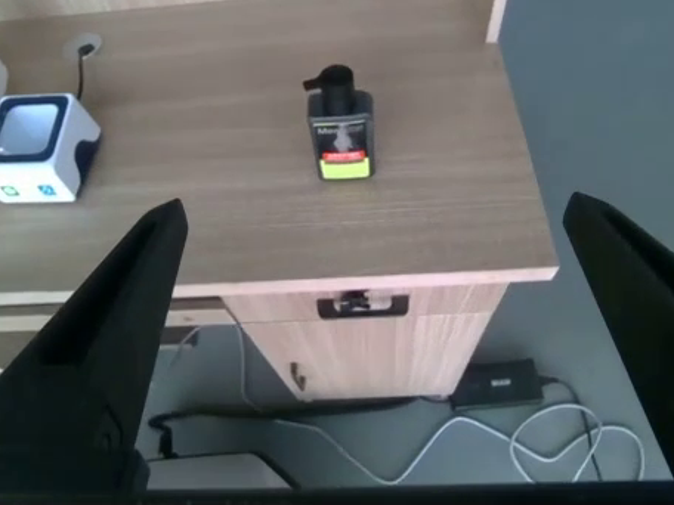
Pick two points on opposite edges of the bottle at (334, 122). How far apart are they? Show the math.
True span: about 6.0 cm
Edge pixels: (310, 126), (373, 118)
Span in pixels = sqrt((373 - 310)^2 + (126 - 118)^2) = 64 px
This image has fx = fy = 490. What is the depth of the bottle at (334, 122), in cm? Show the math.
Depth = focal length * true span / span in pixels = 490 * 6.0 / 64 = 45.9 cm
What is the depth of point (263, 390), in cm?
112.2
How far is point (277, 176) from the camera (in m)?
0.546
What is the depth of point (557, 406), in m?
1.072
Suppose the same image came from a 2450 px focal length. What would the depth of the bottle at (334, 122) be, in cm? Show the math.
Depth = focal length * true span / span in pixels = 2450 * 6.0 / 64 = 229.7 cm
